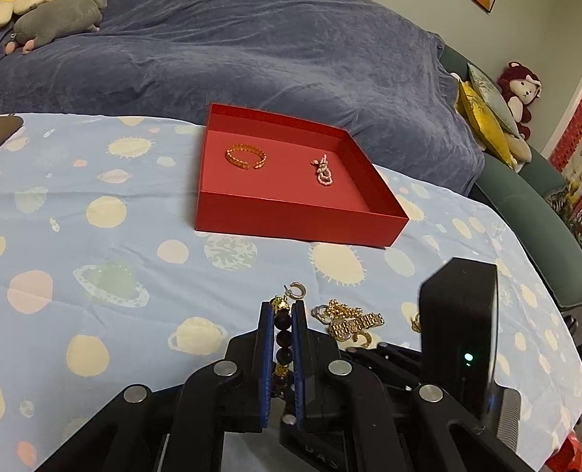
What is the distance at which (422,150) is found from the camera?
1028 mm

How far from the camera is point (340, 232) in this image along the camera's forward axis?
1.074ft

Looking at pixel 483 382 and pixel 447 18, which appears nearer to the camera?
pixel 483 382

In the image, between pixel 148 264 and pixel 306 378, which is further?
pixel 148 264

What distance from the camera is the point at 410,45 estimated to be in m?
1.27

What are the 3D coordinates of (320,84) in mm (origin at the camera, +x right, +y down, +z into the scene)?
(105, -526, 913)

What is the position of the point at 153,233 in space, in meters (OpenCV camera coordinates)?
(-0.134, -0.003, 0.262)

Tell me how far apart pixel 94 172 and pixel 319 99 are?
761 millimetres

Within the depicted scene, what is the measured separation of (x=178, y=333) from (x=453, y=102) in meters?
1.72

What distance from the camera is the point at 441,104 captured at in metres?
1.25

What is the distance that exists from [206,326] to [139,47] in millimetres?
1009

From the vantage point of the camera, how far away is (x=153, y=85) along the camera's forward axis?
716mm

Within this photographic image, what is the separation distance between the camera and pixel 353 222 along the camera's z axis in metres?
0.32

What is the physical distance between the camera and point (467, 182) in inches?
45.01

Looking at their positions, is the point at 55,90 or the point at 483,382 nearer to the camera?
the point at 483,382

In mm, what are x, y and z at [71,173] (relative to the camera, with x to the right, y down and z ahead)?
(-265, -77, 274)

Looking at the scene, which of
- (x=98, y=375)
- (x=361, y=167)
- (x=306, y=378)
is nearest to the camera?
(x=306, y=378)

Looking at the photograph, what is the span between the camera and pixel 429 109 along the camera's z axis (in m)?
1.19

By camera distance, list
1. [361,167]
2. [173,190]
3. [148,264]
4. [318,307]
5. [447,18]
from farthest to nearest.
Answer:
[447,18], [361,167], [173,190], [318,307], [148,264]

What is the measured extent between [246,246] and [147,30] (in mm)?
1168

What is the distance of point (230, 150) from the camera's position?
41.0cm

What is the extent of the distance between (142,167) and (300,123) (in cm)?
26.9

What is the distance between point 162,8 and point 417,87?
4.128 feet
